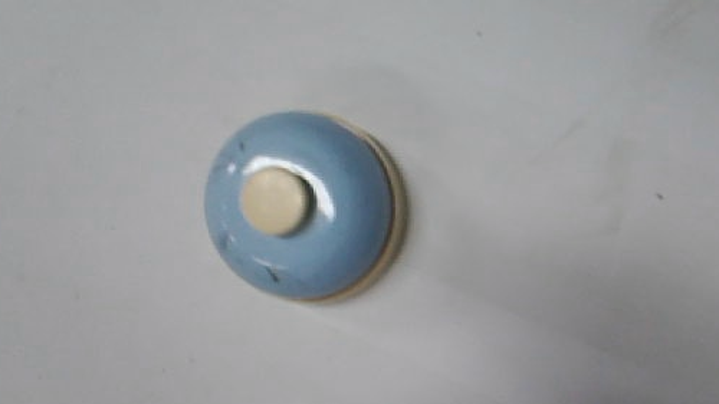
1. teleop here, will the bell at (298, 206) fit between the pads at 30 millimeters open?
Nope.
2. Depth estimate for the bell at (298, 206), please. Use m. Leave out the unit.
0.204
